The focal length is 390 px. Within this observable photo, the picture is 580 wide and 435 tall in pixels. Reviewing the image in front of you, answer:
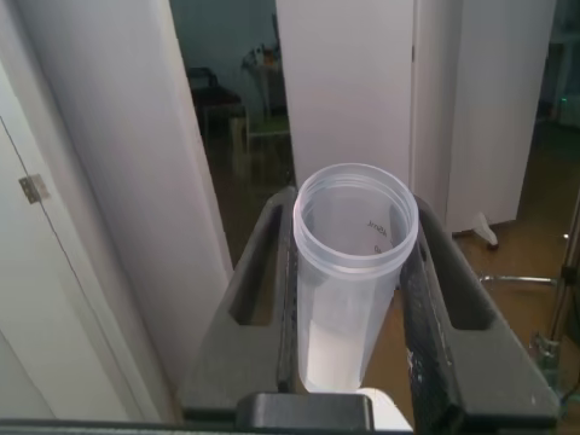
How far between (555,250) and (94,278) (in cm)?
177.7

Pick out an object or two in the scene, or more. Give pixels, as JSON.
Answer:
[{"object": "clear tube", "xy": [353, 272]}]

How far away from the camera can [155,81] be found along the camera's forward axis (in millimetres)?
750

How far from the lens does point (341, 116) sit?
1.212 metres

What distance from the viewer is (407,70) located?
45.90 inches

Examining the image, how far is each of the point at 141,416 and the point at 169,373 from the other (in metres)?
0.288

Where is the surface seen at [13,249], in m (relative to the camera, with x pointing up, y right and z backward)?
(-0.056, -0.478, -0.704)

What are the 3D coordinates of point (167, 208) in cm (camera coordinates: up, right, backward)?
(2.0, -27.2, -89.4)

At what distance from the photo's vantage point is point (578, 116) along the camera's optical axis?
2856 mm

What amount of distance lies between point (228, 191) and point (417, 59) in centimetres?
157.6

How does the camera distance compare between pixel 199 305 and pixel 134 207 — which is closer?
pixel 134 207

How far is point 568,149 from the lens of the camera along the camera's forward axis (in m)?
2.527

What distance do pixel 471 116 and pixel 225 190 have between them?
1.524 metres

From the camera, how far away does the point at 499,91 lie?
1533 millimetres

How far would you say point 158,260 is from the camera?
97.5 centimetres

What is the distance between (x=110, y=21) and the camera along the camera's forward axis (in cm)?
70.8

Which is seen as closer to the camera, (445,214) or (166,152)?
(166,152)

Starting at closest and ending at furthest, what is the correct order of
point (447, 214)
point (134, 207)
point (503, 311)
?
1. point (134, 207)
2. point (503, 311)
3. point (447, 214)
